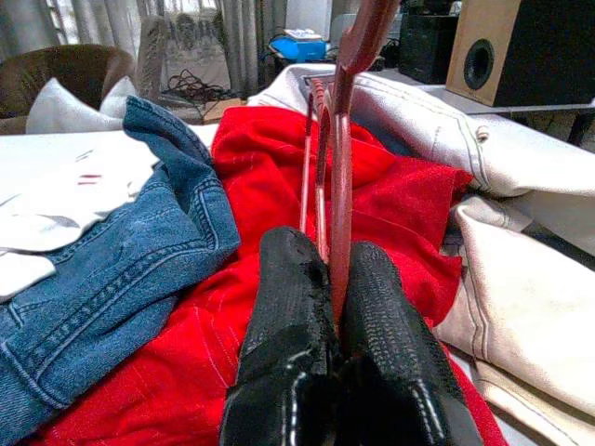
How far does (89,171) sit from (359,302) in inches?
18.66

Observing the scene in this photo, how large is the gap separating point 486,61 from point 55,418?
100.0 cm

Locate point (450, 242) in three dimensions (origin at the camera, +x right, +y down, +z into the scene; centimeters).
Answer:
(11.1, 1.5, 28.0)

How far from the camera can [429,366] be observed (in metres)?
0.057

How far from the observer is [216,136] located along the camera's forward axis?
1.015 ft

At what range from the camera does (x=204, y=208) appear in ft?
0.863

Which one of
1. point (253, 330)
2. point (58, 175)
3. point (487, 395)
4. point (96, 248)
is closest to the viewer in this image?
point (253, 330)

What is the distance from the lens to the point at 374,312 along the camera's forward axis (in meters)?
0.065

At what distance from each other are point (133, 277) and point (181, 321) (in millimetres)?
32

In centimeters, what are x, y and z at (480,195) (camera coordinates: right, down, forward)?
(14.1, -2.0, 29.7)

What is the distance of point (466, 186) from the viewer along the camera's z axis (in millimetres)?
288

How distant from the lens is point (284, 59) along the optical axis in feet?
4.717

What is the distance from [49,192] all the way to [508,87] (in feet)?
2.980

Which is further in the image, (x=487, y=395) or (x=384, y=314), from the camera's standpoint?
(x=487, y=395)

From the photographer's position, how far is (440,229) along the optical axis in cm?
27.5

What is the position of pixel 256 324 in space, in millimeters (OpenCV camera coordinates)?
(-7, 17, 63)

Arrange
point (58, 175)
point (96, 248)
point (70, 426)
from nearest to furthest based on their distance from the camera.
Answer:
point (70, 426)
point (96, 248)
point (58, 175)

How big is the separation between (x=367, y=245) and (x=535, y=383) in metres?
0.199

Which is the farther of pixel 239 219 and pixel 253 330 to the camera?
pixel 239 219

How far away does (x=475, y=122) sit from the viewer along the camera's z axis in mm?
292

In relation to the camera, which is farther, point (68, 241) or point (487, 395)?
point (68, 241)

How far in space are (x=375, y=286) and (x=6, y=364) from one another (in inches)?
6.22

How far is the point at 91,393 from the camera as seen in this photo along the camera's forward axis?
159mm
